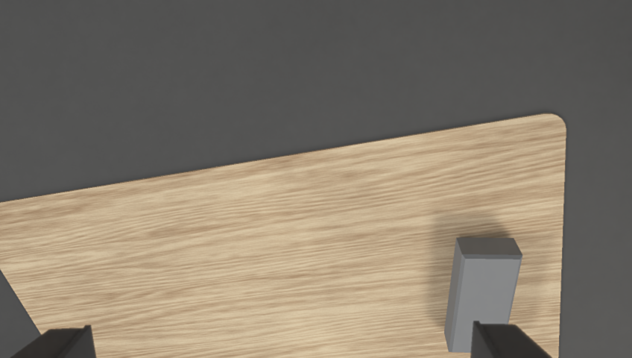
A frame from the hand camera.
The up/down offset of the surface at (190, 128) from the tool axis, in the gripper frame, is 2.6 centimeters up.
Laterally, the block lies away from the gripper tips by 8.6 centimeters right.
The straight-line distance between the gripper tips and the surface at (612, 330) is 23.8 centimeters.
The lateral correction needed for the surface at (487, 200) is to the right.
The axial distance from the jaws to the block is 11.9 centimeters.
